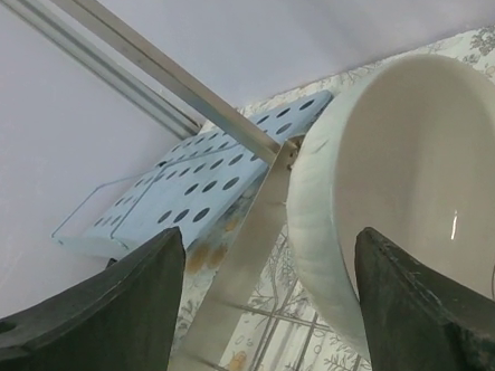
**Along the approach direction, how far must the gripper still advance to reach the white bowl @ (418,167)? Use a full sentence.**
Counting only the direction the gripper points, the white bowl is ahead of the jaw tips by 5.0 cm.

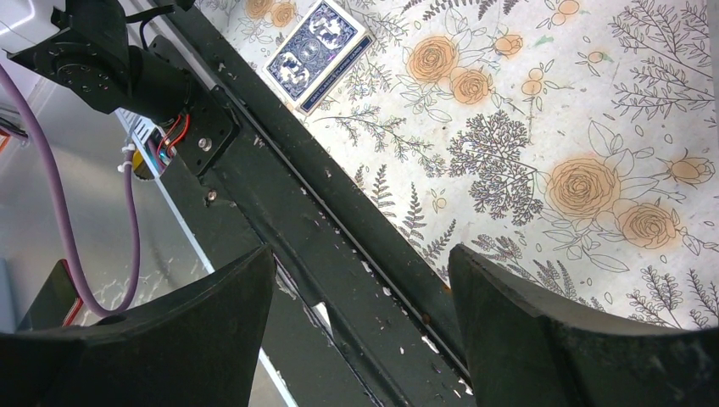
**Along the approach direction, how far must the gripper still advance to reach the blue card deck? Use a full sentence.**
Counting only the direction the gripper points, the blue card deck is ahead of the jaw tips by 22.9 cm.

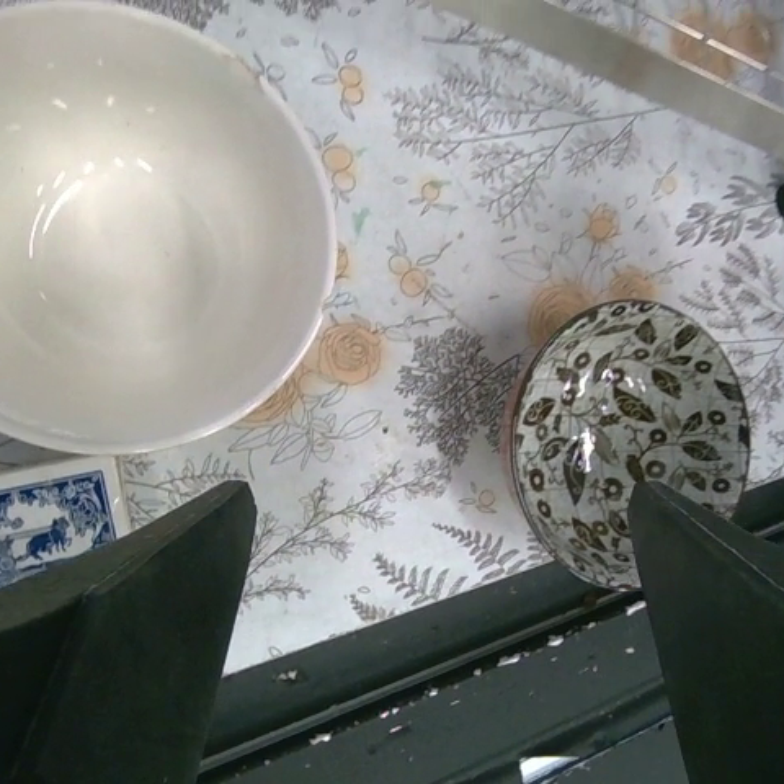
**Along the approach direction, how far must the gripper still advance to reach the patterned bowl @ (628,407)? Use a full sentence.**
Counting only the direction the gripper points, the patterned bowl @ (628,407) is ahead of the jaw tips by 13.0 cm.

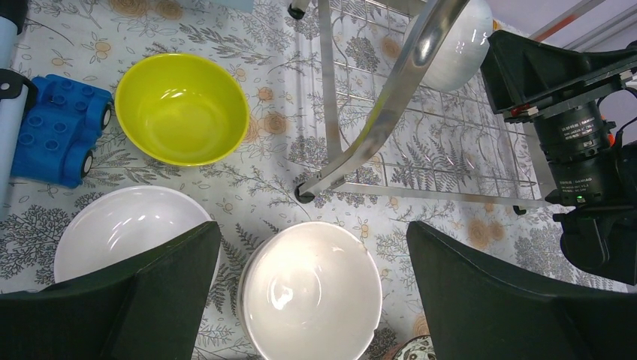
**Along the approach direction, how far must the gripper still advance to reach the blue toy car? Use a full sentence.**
Counting only the direction the gripper points, the blue toy car is ahead of the jaw tips by 12.7 cm.

